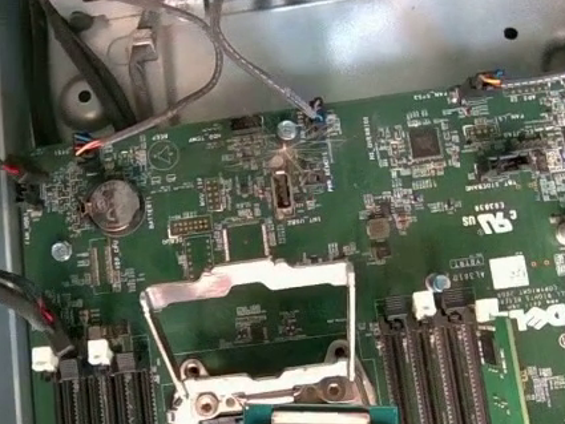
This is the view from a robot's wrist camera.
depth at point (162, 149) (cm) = 21.0
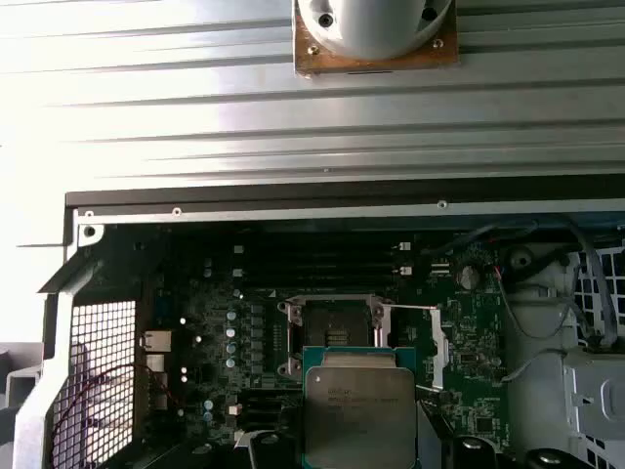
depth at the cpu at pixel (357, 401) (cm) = 15.8
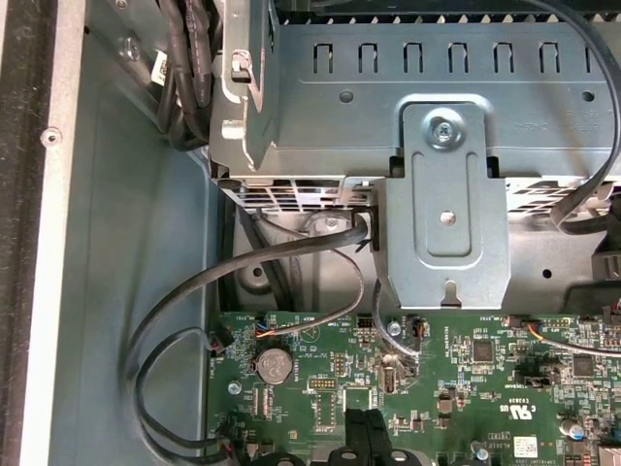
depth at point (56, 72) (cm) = 9.3
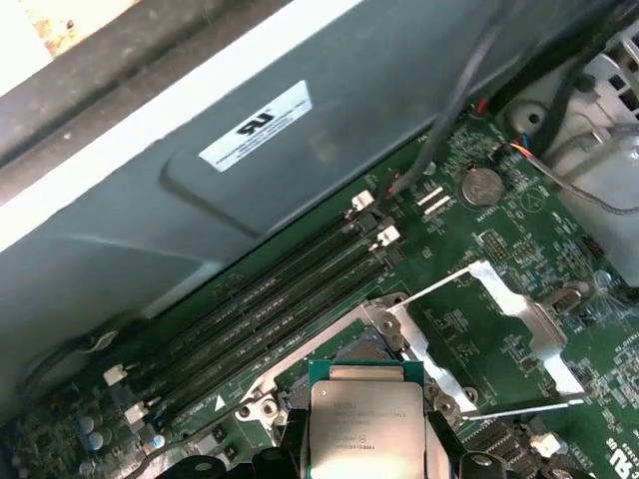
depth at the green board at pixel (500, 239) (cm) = 19.8
